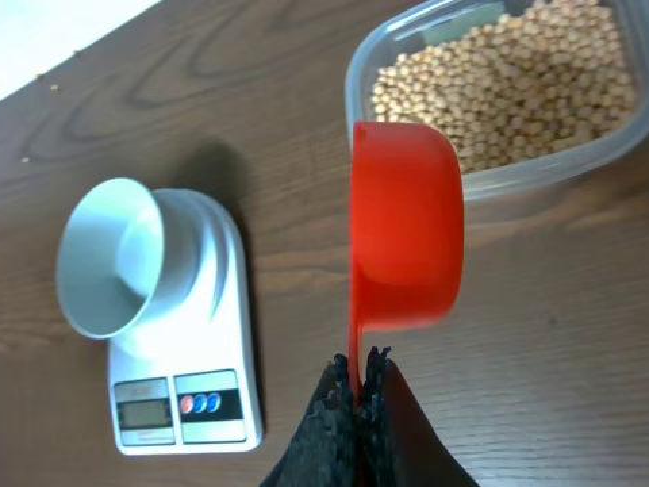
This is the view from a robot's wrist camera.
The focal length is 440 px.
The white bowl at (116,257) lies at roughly 38.6 cm from the camera.
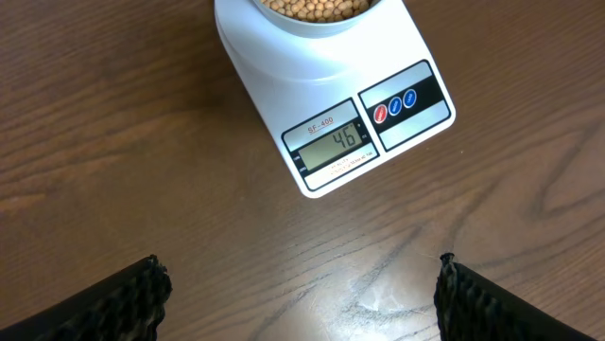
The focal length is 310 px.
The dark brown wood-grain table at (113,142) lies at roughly 26.6 cm from the camera.
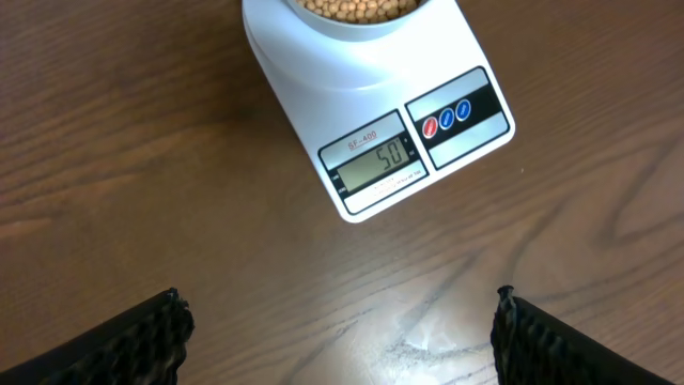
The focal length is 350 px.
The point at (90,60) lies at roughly 26.7 cm from the camera.
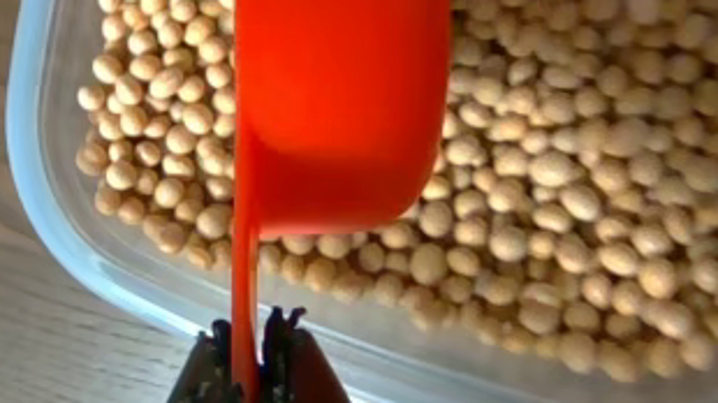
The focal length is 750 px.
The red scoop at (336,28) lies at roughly 9.0 cm from the camera.
